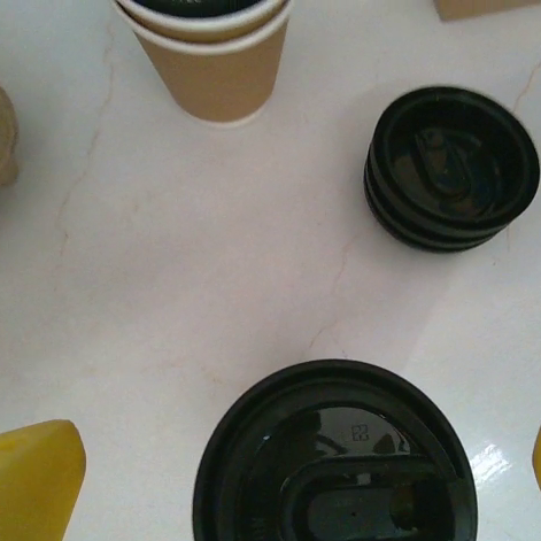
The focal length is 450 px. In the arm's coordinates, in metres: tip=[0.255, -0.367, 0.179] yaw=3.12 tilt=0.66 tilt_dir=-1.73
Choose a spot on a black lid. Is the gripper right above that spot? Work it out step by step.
Black lid: pixel (334, 460)
Going straight down, the gripper lands at: (292, 418)
Offset right in the image ≈ 0.012 m
Offset up in the image ≈ -0.012 m
Image right, in the arm's axes = (cos(yaw), sin(yaw)) = (cos(3.12), sin(3.12)) = (-1.000, 0.022)
Image up, in the arm's axes = (-sin(yaw), cos(yaw)) = (-0.022, -1.000)
Move = offset right · image right + offset up · image up = 0.012 · (-1.000, 0.022) + (-0.012) · (-0.022, -1.000) = (-0.012, 0.012) m
New position = tip + move = (0.255, -0.367) + (-0.012, 0.012) = (0.243, -0.355) m
Length of the move = √((-0.012)² + 0.012²) = 0.017 m
Lined up (within 0.02 m)? 0.017 < 0.02, so yes
